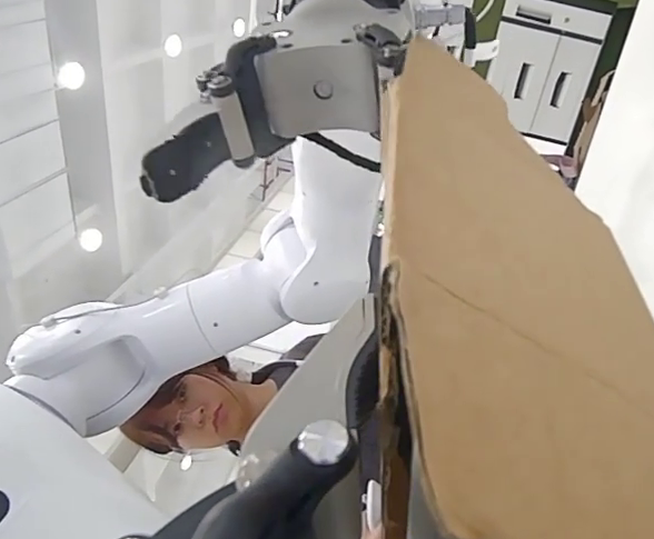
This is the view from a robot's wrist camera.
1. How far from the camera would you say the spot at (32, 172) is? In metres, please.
5.156
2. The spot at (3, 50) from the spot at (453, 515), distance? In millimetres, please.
5580
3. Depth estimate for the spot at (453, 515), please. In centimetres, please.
6.7
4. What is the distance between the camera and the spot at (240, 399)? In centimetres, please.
96.1
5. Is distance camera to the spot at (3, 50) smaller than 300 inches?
Yep.
